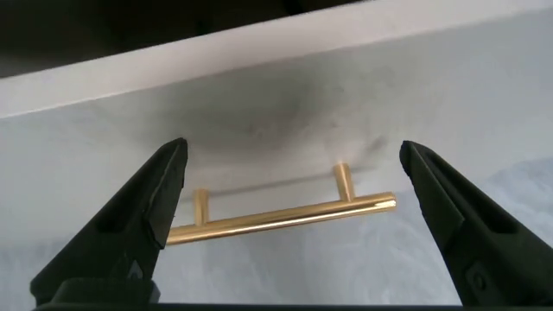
Q: Can you measure the surface at x=366, y=265 to the surface at x=235, y=281 (centimetres)? A rough figure will do.
A: 28
Q: Can you measure the surface at x=251, y=250 to the surface at x=257, y=245 (centimetres)? A rough figure will do.
A: 2
Q: Can you measure the surface at x=415, y=223 to the surface at x=268, y=297 (centimetres)? A rough figure will do.
A: 34
Q: The surface at x=235, y=281 — depth (centimetres)? A rough figure will do.
A: 60
